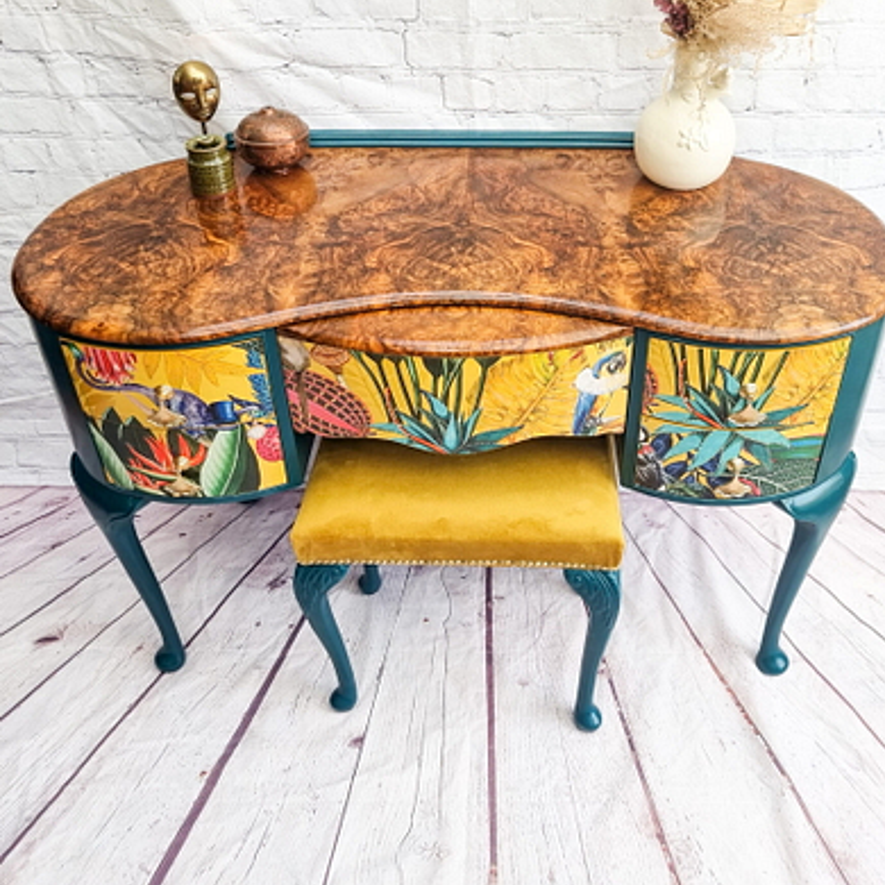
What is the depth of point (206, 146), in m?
1.339
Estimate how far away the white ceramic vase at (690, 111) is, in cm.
133.7
